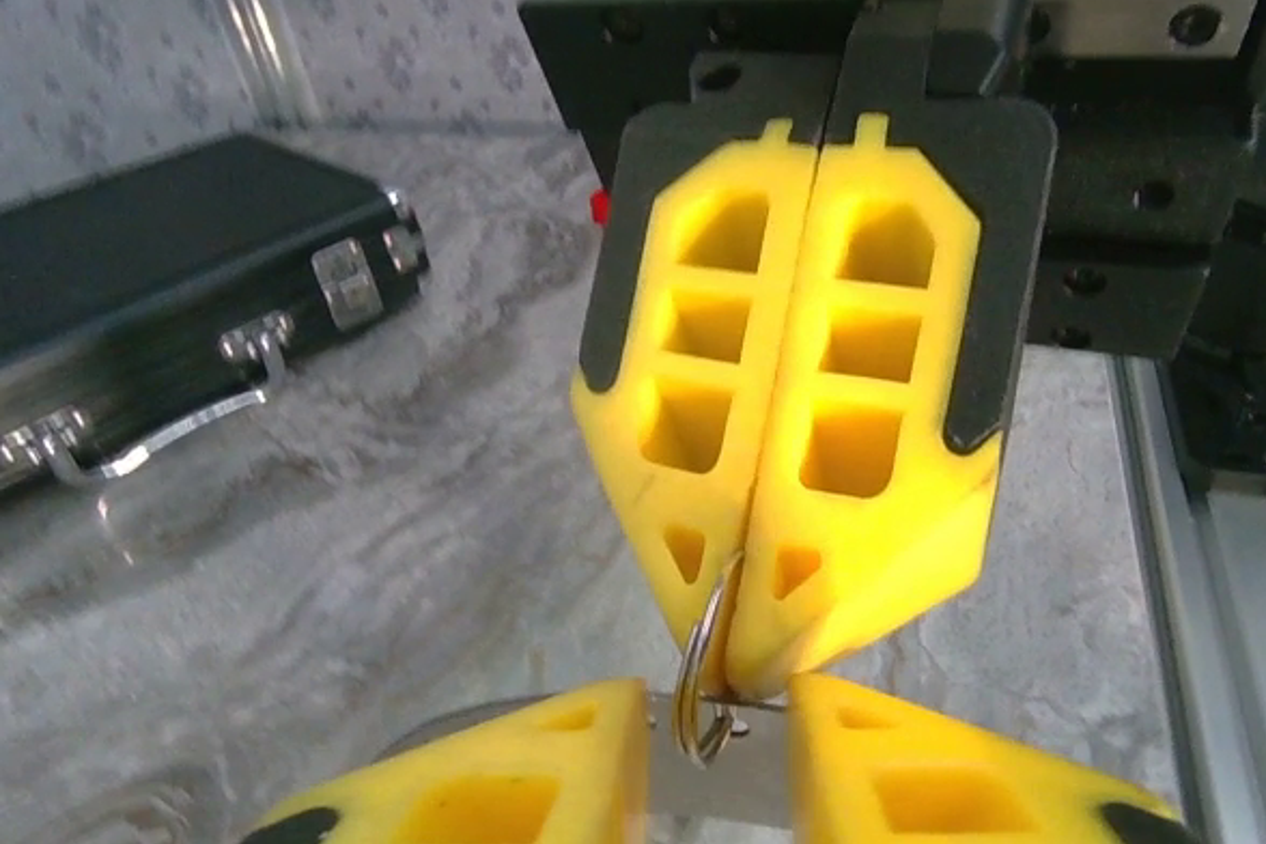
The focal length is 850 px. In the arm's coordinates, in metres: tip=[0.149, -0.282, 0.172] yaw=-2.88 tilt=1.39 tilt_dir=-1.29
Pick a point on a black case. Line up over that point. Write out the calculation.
Black case: at (164, 285)
Going straight down, the gripper lands at: (711, 724)
Error right in the image ≈ -0.255 m
Error up in the image ≈ 0.284 m
Image right, in the arm's axes = (cos(yaw), sin(yaw)) = (cos(-2.88), sin(-2.88)) = (-0.966, -0.259)
Image up, in the arm's axes = (-sin(yaw), cos(yaw)) = (0.259, -0.966)
Move = error right * image right + error up * image up = -0.255 * (-0.966, -0.259) + 0.284 * (0.259, -0.966) = (0.320, -0.208) m
Goal = tip + move = (0.149, -0.282) + (0.320, -0.208) = (0.469, -0.490) m
Distance to move = sqrt(0.320^2 + (-0.208)^2) = 0.382 m
Lined up before moving (within 0.02 m)? 0.382 >= 0.02, so no
